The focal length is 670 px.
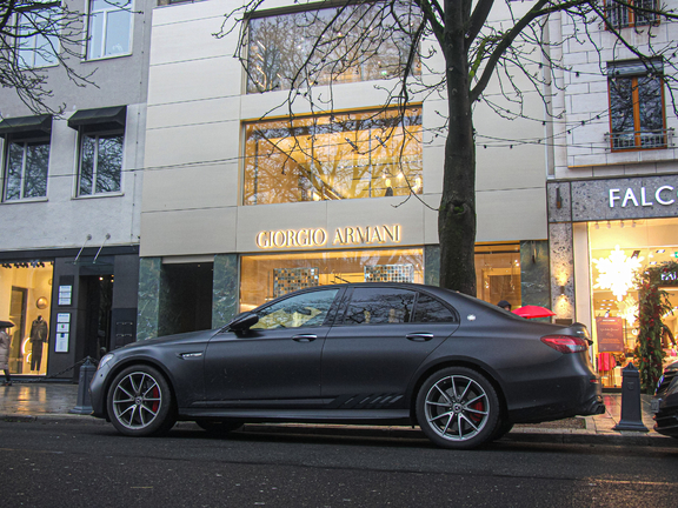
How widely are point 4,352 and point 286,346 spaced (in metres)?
13.6

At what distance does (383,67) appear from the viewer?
15.7 metres

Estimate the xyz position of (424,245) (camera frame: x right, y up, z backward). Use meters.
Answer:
(1.88, 0.19, -14.81)

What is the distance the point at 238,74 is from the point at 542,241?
331 inches

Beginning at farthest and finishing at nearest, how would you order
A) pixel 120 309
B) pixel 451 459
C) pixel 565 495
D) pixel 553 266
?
pixel 120 309 → pixel 553 266 → pixel 451 459 → pixel 565 495

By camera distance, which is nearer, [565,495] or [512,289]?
[565,495]

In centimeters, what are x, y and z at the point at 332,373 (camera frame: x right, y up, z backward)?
(-6, -108, -609)

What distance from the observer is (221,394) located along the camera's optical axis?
6.41m

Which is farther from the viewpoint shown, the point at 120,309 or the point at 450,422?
the point at 120,309

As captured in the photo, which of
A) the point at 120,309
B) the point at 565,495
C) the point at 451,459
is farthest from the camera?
the point at 120,309

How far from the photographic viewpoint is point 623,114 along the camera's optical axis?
1401 cm

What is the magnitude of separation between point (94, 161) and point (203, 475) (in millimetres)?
15460

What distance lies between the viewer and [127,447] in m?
5.75

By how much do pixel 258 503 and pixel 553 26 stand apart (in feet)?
45.0

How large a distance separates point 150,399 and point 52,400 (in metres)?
6.25

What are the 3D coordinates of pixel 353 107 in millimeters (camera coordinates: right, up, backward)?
(344, 3430, -15722)

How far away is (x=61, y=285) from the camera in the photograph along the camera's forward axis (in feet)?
58.6

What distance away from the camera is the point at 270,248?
51.7ft

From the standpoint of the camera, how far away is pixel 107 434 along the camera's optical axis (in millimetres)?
6874

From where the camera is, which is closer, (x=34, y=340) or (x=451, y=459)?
(x=451, y=459)

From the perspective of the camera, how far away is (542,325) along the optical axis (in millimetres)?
5899

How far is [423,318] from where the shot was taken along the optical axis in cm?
616

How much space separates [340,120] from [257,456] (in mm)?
11706
